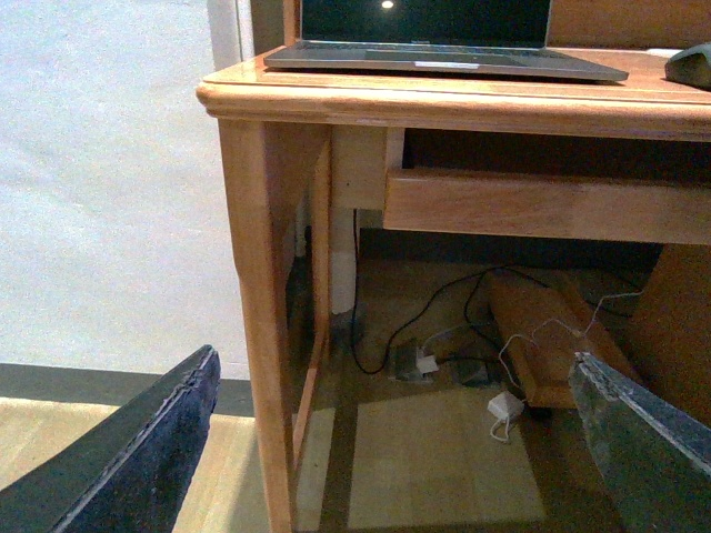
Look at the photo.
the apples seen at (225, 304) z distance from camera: not in the image
